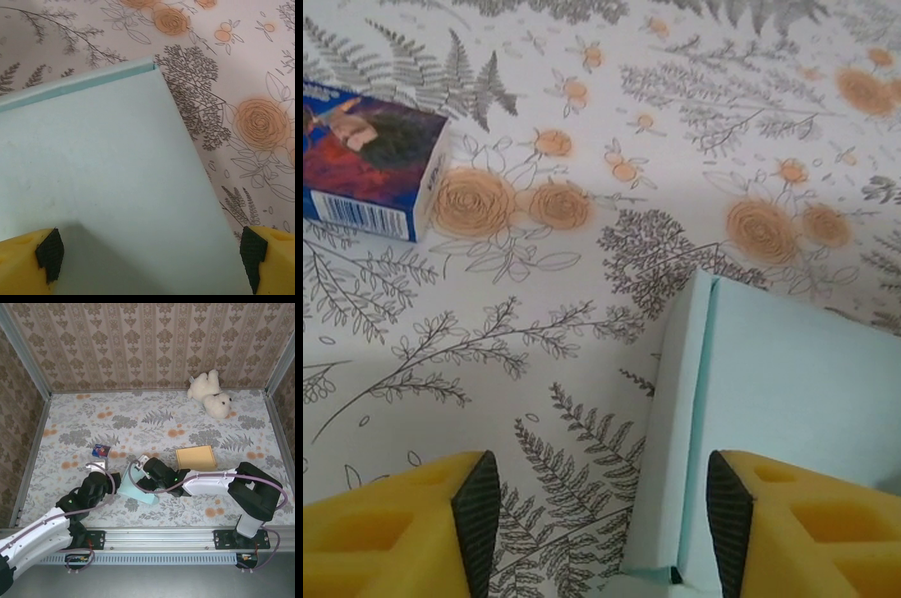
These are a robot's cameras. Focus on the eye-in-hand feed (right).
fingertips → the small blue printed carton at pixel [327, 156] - 0.16 meters.
